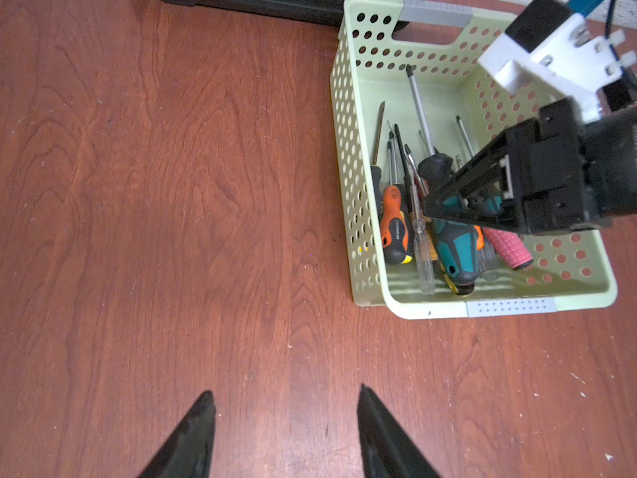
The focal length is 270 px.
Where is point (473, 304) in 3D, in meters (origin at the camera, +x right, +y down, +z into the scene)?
(0.114, 0.046, 0.214)

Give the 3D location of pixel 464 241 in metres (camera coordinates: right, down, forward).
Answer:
(0.137, 0.003, 0.275)

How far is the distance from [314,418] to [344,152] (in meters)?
0.242

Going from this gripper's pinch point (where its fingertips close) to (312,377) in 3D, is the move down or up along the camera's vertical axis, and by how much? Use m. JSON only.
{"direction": "down", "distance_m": 0.067}

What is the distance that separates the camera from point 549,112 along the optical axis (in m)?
0.191

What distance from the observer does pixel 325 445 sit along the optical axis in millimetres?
234

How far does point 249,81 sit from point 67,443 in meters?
0.372

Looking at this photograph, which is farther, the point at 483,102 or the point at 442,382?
the point at 483,102

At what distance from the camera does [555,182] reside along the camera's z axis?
0.181 meters

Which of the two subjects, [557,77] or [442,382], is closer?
[557,77]

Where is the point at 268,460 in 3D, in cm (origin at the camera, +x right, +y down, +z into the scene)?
(-4.3, 17.6, 22.0)

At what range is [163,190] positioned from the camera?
0.259 metres

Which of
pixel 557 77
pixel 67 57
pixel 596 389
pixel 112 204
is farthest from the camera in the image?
pixel 596 389

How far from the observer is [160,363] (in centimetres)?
21.8

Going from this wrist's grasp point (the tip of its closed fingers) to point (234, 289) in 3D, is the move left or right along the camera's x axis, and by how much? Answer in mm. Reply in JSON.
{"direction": "left", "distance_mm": 71}

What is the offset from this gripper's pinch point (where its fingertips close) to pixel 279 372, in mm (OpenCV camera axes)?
(-26, 61, 149)

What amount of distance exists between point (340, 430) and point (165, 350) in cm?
17.1

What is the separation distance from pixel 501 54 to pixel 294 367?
27.9cm

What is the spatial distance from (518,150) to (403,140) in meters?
0.157

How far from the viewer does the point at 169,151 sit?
0.891 feet

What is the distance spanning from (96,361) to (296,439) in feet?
0.600

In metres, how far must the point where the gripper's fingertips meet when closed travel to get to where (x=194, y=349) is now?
0.174

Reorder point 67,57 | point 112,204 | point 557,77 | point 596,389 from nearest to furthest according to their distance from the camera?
point 557,77
point 112,204
point 67,57
point 596,389

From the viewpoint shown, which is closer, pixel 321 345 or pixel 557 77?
pixel 557 77

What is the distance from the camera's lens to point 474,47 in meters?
0.341

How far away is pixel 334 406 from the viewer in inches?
9.64

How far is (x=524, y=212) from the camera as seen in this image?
7.61 inches
